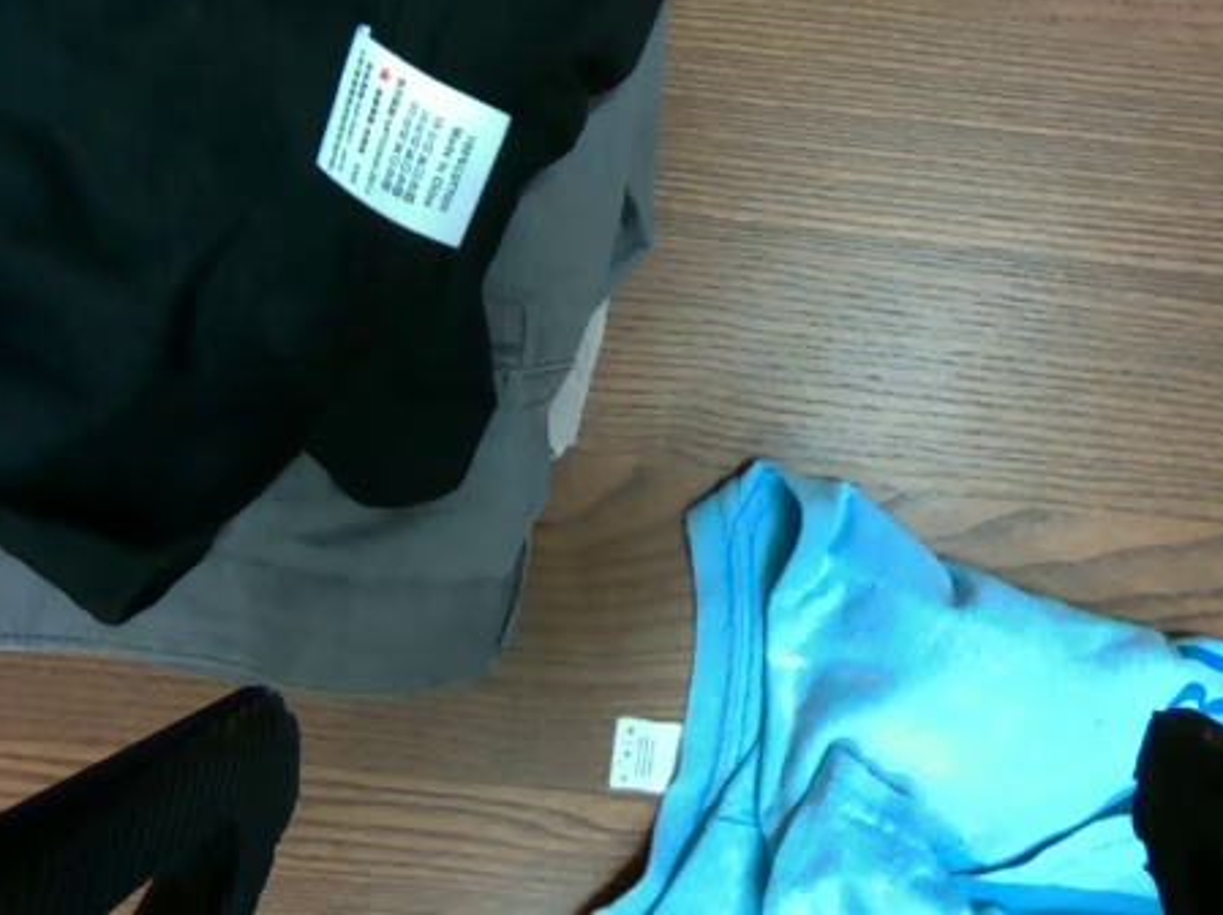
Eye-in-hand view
**Question:** In the real world, how wide is the small white tag near (412, 134)?
**Answer:** 2.9 centimeters.

